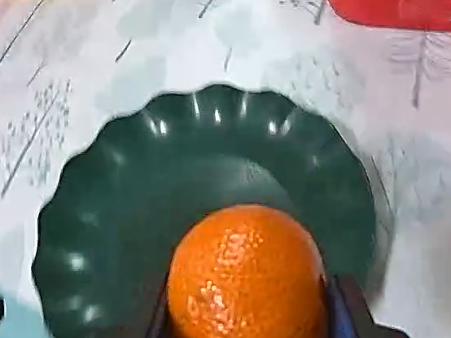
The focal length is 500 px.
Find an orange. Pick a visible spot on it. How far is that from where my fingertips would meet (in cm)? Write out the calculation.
Where the fingertips would meet: at (254, 292), depth ≈ 12.9 cm
Orange: at (246, 302), depth ≈ 10.2 cm
Ahead = object depth - fingertip depth = 10.2 - 12.9 = -2.7 cm
Right of the fingertips ≈ -0.2 cm
Down from the fingertips ≈ -0.6 cm
Total distance = sqrt(ahead^2 + right^2 + down^2) = sqrt((-2.7)^2 + (-0.2)^2 + (-0.6)^2) = 2.8 cm
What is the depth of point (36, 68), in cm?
48.3
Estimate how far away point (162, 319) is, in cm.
10.4
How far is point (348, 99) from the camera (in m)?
0.387
